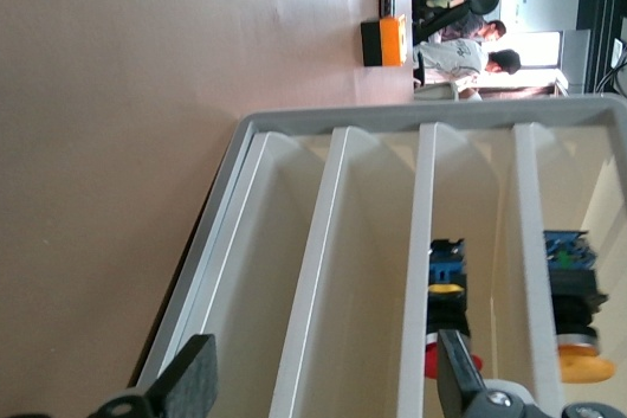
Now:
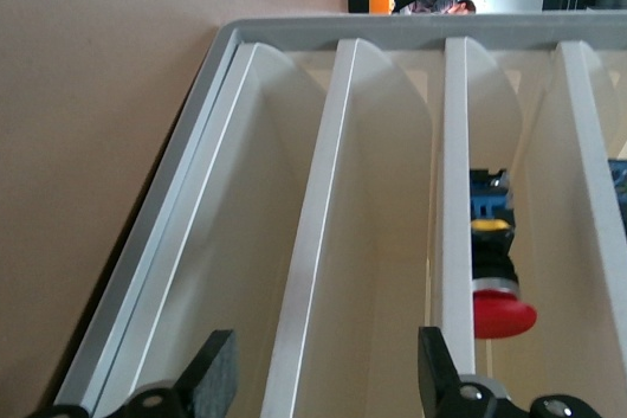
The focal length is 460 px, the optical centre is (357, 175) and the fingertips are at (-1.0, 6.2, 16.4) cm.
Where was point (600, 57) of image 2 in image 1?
[553, 133]
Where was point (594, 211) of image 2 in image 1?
[527, 276]
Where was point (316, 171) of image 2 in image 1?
[313, 235]
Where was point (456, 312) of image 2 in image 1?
[410, 362]
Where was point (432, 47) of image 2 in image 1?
[412, 129]
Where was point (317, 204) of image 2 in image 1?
[314, 260]
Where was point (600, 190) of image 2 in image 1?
[533, 258]
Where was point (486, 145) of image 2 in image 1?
[464, 207]
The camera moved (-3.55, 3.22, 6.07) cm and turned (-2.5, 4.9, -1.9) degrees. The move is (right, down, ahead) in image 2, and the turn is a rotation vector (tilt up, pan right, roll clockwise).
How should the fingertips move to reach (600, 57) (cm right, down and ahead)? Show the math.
In image 1: (553, 133)
Lens distortion: small
Without the rotation = (553, 133) rotated by (2.5, -4.9, 1.9) degrees = (510, 120)
Parallax in x = 510 - 600 = -90 px
Pixels from centre = 510 - 357 = 153 px
Depth = (focal length * move right - pixels from centre * move ahead) / parallax = (460 * (-3.55) - 153 * 6.07) / (-90) = (-1633 - 928.71) / (-90) = -2561.71 / (-90) = 28.5 cm
Right of the camera: about 15.3 cm
Down from the camera: about -7.4 cm
Offset = (right, down, depth) - fingertips = (15.3, -7.4, 28.5) - (-1.0, 6.2, 16.4) = (16.3, -13.6, 12.1) cm
Between the fingers? no
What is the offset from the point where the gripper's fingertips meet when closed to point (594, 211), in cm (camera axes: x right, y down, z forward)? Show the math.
In image 1: (527, 276)
Lens distortion: small
Without the rotation = (527, 276) rotated by (2.5, -4.9, 1.9) degrees = (479, 257)
Parallax in x = 479 - 594 = -115 px
Pixels from centre = 479 - 357 = 122 px
Depth = (focal length * move right - pixels from centre * move ahead) / parallax = (460 * (-3.55) - 122 * 6.07) / (-115) = (-1633 - 740.54) / (-115) = -2373.54 / (-115) = 20.6 cm
Right of the camera = (x - centre x) * depth / focal length = (594 - 357) * 20.6 / 460 = 10.6 cm
Down from the camera = (y - centre y) * depth / focal length = (211 - 175) * 20.6 / 460 = 1.6 cm
Offset = (right, down, depth) - fingertips = (10.6, 1.6, 20.6) - (-1.0, 6.2, 16.4) = (11.6, -4.6, 4.2) cm
Between the fingers? no
